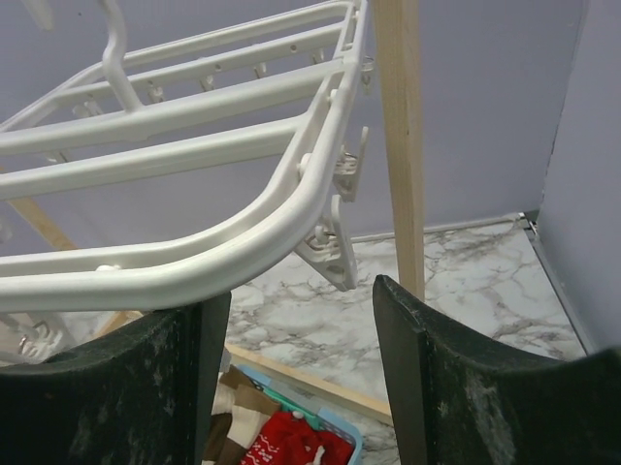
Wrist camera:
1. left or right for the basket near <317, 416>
Right
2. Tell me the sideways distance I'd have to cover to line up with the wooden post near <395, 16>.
Right by 3.8 centimetres
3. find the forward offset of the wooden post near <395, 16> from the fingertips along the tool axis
7.6 centimetres
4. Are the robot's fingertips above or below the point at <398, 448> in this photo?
Above
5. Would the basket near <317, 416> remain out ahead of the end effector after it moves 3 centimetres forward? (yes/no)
Yes
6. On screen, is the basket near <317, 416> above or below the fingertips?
Below
